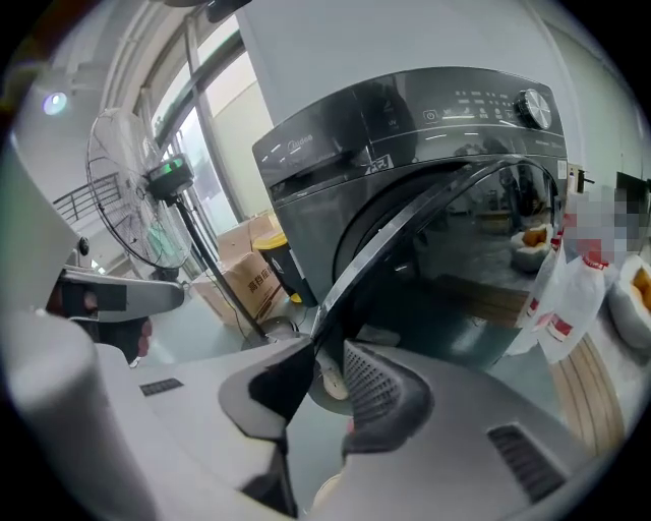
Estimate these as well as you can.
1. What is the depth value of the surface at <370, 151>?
~0.183 m
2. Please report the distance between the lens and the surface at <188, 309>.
~1.829 m
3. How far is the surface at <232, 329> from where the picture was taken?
~1.191 m
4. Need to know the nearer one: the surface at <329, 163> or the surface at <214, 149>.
the surface at <329, 163>
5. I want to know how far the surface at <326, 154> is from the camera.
~0.207 m
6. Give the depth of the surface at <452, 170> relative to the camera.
~0.155 m
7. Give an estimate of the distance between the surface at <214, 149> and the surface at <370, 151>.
~2.128 m
